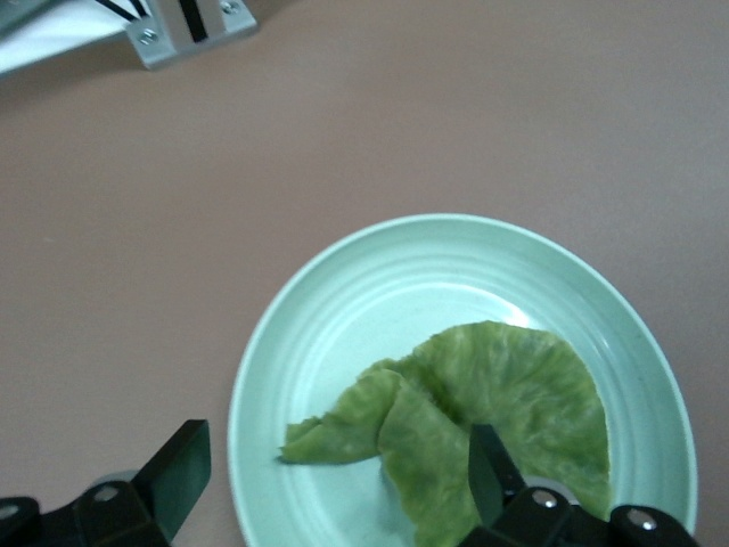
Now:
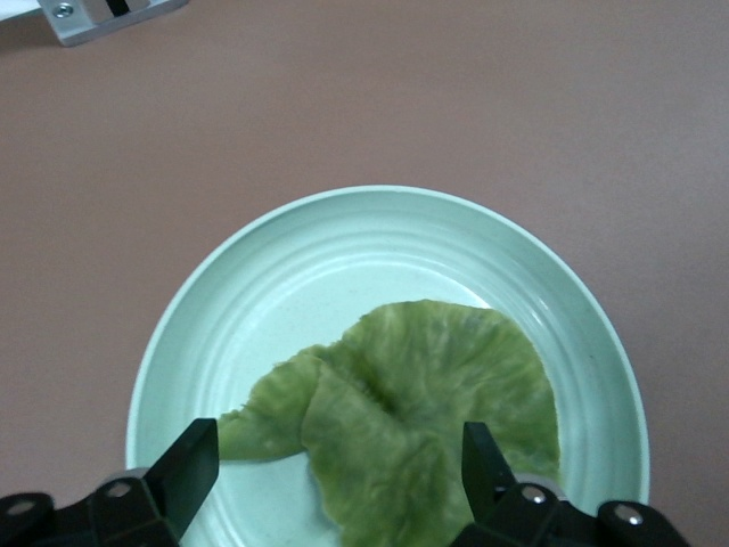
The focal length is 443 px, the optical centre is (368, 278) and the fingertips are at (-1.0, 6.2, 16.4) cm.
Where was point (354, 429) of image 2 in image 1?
[428, 438]
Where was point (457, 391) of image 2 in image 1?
[515, 406]
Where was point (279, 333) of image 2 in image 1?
[353, 346]
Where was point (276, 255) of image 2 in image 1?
[350, 275]
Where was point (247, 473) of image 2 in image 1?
[327, 474]
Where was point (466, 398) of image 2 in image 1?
[524, 412]
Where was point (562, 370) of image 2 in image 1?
[612, 390]
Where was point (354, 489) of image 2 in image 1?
[429, 492]
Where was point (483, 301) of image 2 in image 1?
[539, 323]
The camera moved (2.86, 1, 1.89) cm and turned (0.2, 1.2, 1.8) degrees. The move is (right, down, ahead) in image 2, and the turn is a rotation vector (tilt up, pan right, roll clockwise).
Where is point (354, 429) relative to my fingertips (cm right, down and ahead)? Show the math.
Same point in image 1: (428, 438)
Lens distortion: small
With the camera's turn undone = (428, 438) rotated by (-0.2, -1.2, -1.8) degrees = (424, 437)
Disparity in x = 424 - 354 = 70 px
Pixels from centre = 424 - 368 = 56 px
Depth = (focal length * move right - pixels from centre * move ahead) / disparity = (443 * 2.86 - 56 * 1.89) / 70 = (1266.98 - 105.84) / 70 = 1161.14 / 70 = 16.6 cm
Right of the camera = (x - centre x) * depth / focal length = (354 - 368) * 16.6 / 443 = -0.5 cm
Down from the camera = (y - centre y) * depth / focal length = (429 - 278) * 16.6 / 443 = 5.7 cm
From the fingertips = (right, down, depth) - fingertips = (-0.5, 5.7, 16.6) - (-1.0, 6.2, 16.4) = (0.5, -0.5, 0.2) cm
Would the fingertips close on that exact spot? yes
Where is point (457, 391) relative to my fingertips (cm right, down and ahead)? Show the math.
Same point in image 1: (515, 406)
Lens distortion: small
With the camera's turn undone = (515, 406) rotated by (-0.2, -1.2, -1.8) degrees = (509, 402)
Disparity in x = 509 - 457 = 52 px
Pixels from centre = 509 - 368 = 141 px
Depth = (focal length * move right - pixels from centre * move ahead) / disparity = (443 * 2.86 - 141 * 1.89) / 52 = (1266.98 - 266.49) / 52 = 1000.49 / 52 = 19.2 cm
Right of the camera = (x - centre x) * depth / focal length = (457 - 368) * 19.2 / 443 = 3.9 cm
Down from the camera = (y - centre y) * depth / focal length = (391 - 278) * 19.2 / 443 = 4.9 cm
From the fingertips = (right, down, depth) - fingertips = (3.9, 4.9, 19.2) - (-1.0, 6.2, 16.4) = (4.9, -1.3, 2.8) cm
Would the fingertips close on that exact spot? no
